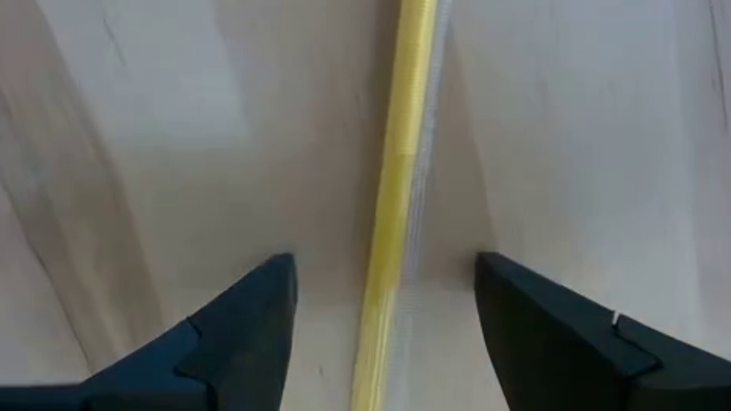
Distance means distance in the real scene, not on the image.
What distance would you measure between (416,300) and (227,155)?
51 mm

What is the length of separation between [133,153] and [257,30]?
1.36 inches

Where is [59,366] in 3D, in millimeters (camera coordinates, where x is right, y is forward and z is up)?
(-68, 109, -36)

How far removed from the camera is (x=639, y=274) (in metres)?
0.114

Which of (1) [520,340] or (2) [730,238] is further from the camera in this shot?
(2) [730,238]

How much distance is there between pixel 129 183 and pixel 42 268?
0.027m

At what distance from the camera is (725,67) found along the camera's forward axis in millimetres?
103

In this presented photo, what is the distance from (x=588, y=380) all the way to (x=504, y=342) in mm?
25

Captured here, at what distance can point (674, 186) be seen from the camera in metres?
0.109

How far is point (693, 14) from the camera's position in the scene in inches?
3.92

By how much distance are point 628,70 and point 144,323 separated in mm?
113

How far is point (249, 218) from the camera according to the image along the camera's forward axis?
0.103 meters

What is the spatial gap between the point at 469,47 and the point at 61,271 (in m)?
0.095

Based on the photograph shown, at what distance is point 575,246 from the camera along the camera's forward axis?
111 mm

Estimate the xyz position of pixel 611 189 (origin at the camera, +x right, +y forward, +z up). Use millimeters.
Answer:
(52, 108, 3)

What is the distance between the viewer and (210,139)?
9.8cm

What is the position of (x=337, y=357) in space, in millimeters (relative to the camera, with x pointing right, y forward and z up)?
(-6, 113, -34)

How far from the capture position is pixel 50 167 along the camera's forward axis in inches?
3.83

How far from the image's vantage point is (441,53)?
0.097 metres

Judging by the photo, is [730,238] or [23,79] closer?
[23,79]
